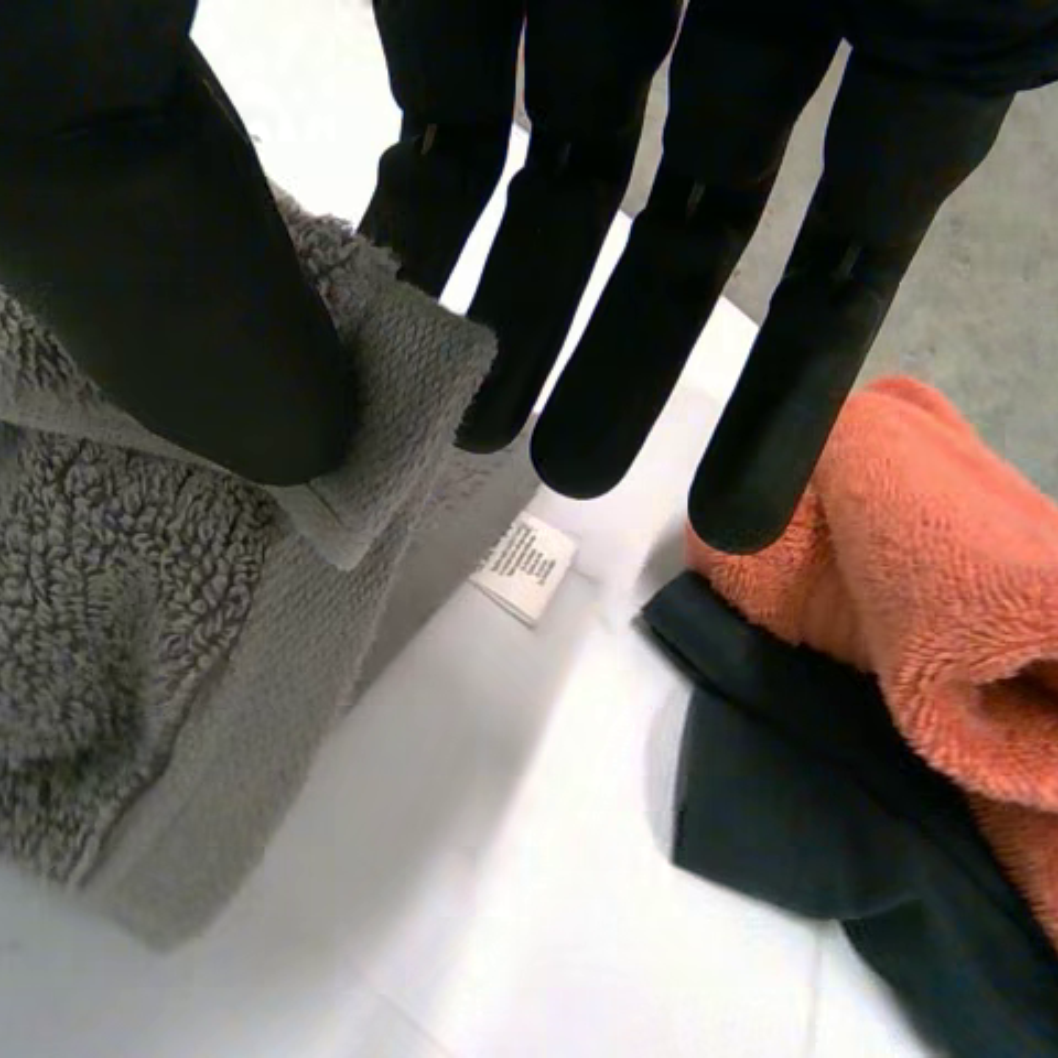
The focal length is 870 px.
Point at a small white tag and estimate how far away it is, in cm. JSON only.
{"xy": [523, 571], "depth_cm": 27.4}
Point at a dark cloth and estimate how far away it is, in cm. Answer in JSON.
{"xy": [812, 810], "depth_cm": 23.7}
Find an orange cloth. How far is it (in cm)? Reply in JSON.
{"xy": [1017, 638], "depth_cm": 16.5}
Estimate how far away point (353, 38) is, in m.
0.53
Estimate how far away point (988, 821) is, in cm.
23.6
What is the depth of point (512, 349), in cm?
13.3
